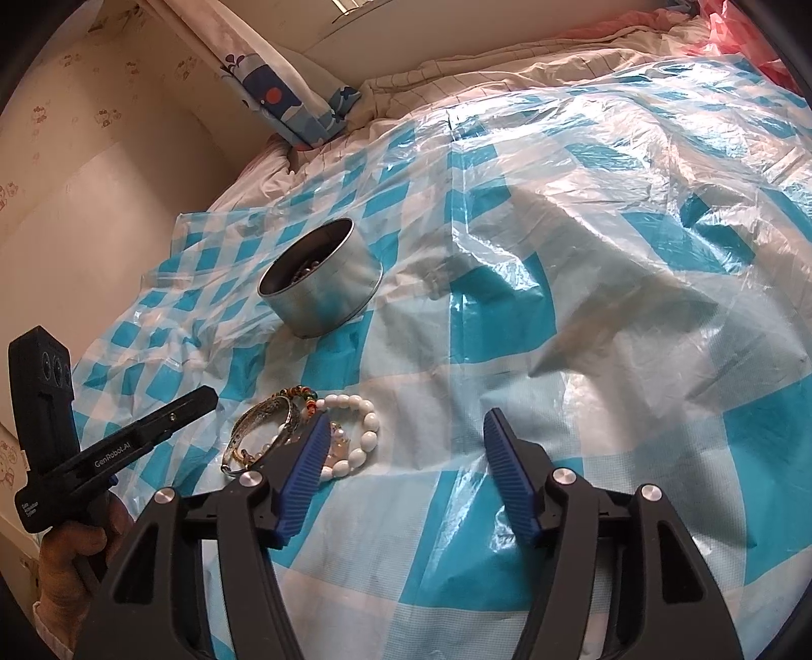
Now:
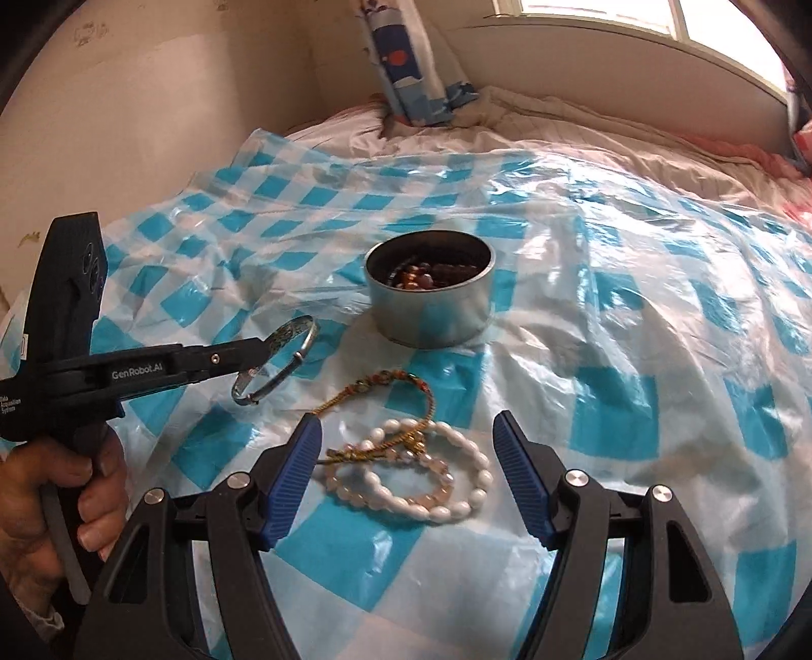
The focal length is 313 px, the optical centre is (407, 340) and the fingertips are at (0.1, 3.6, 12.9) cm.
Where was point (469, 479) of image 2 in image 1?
[362, 428]
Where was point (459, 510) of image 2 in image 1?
[354, 457]
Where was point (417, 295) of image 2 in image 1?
[296, 289]
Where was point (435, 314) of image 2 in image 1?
[324, 299]
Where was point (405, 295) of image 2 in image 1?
[288, 294]
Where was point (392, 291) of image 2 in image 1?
[277, 296]
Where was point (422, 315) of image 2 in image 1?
[315, 305]
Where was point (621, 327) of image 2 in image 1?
[491, 225]
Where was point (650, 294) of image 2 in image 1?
[520, 179]
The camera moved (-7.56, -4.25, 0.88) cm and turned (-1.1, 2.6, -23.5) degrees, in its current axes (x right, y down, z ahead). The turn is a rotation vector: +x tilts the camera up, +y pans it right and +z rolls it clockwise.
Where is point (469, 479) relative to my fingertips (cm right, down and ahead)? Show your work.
Same point in image 1: (362, 428)
Lens distortion: small
With the camera's turn undone = (362, 428) rotated by (1.1, -2.6, 23.5) degrees = (318, 394)
Shift in x = 318 - 469 = -151 px
Pixels from centre = 318 - 407 = -89 px
Depth = (focal length × move right - pixels from centre × move ahead) / shift = (313 × (-7.56) - (-89) × 0.88) / (-151) = (-2366.28 - (-78.32)) / (-151) = -2287.96 / (-151) = 15.2 cm
Right of the camera ≈ 3.3 cm
Down from the camera ≈ 7.3 cm
Offset = (right, down, depth) - fingertips = (3.3, 7.3, 15.2) - (0.1, 3.6, 12.9) = (3.2, 3.7, 2.3) cm
Is that point where the fingertips would close? no
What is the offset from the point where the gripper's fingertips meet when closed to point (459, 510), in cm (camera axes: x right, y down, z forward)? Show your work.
Same point in image 1: (354, 457)
Lens distortion: too large to triangulate
Depth by eye ≈ 13.2 cm
Right of the camera ≈ 2.4 cm
Down from the camera ≈ 8.1 cm
Offset = (right, down, depth) - fingertips = (2.4, 8.1, 13.2) - (0.1, 3.6, 12.9) = (2.3, 4.5, 0.3) cm
Is that point where the fingertips would close? no
